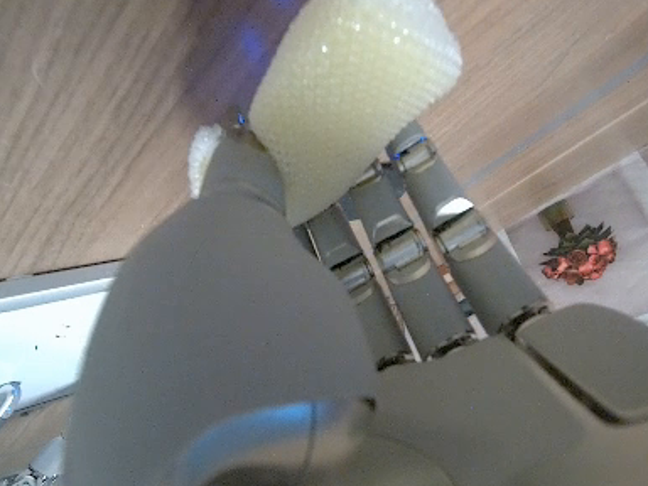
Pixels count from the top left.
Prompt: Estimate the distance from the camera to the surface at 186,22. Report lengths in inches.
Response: 5.2 inches

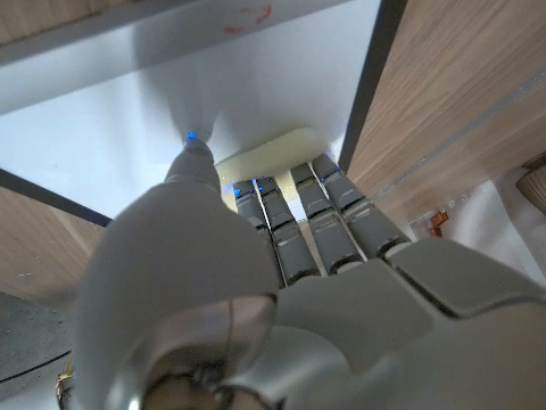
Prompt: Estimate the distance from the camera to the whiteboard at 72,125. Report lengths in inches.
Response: 4.3 inches

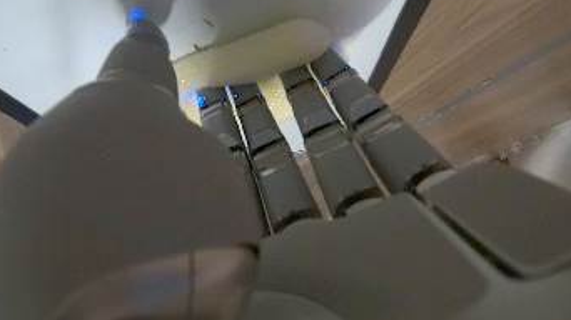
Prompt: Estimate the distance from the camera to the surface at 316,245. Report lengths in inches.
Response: 2.7 inches

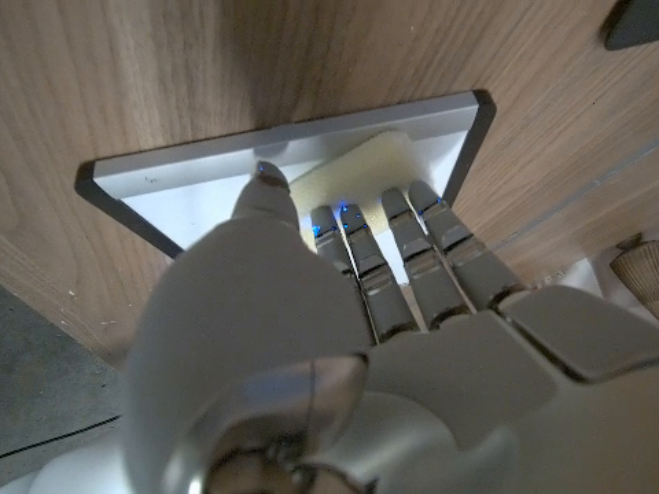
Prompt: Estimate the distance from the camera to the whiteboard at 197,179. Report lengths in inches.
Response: 6.6 inches

